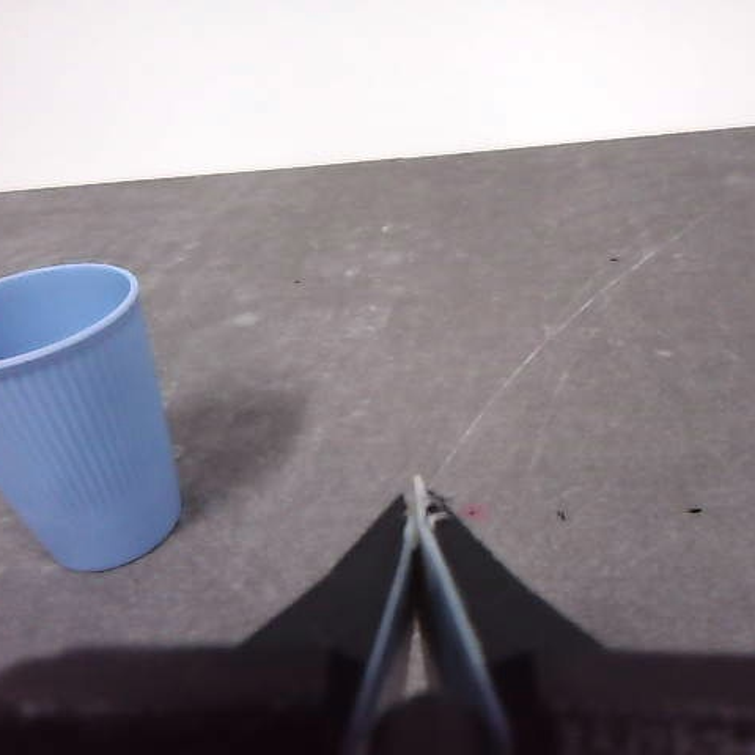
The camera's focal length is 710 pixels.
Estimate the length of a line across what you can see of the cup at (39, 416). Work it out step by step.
Actual size ≈ 12.2 cm
Edge pixels: (10, 276), (71, 568)
Size in pixels = √((71 - 10)² + (568 - 276)²) = 298 px
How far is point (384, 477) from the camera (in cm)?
32.5
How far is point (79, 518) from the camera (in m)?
0.274
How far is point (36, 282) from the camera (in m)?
0.292
